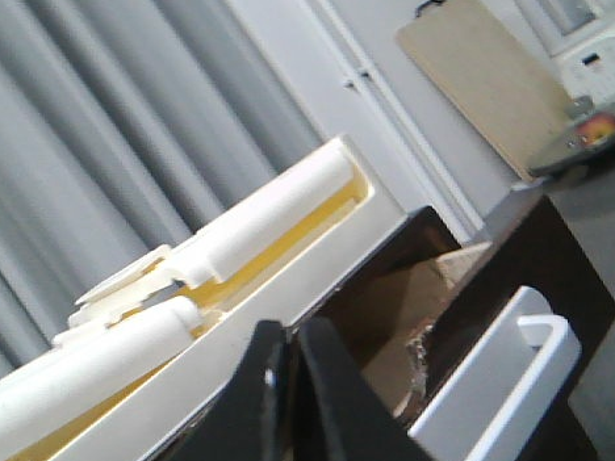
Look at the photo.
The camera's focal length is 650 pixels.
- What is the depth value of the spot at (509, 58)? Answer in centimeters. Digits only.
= 135.6
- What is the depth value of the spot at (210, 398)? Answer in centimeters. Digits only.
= 32.7
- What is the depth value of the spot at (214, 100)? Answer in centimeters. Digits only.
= 101.3
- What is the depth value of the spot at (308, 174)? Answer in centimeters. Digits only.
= 40.7
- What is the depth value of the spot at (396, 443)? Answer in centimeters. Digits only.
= 7.8
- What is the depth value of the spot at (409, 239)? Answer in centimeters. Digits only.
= 42.9
